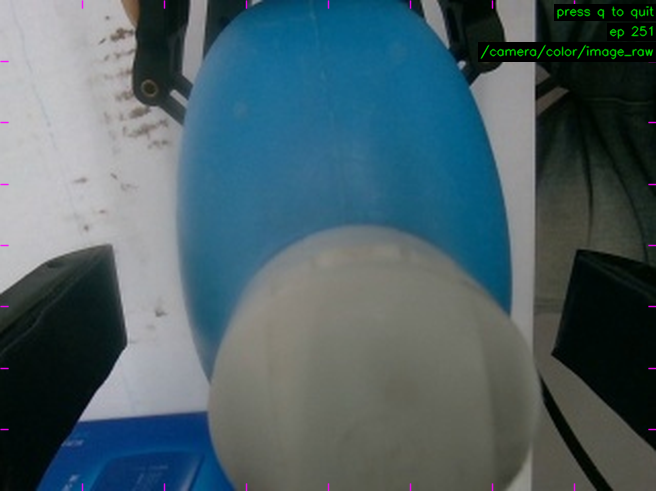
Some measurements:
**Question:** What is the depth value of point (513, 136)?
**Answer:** 28.1 centimeters

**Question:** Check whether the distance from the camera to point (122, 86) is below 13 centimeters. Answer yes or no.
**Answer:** No

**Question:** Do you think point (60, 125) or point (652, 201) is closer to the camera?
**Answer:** Point (60, 125)

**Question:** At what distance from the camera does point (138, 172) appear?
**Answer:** 27.9 centimeters

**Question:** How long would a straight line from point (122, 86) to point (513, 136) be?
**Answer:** 24.2 centimeters

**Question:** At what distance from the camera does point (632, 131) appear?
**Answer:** 39.0 centimeters

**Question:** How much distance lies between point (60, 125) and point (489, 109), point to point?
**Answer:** 26.6 centimeters

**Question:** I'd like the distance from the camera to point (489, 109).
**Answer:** 27.7 centimeters

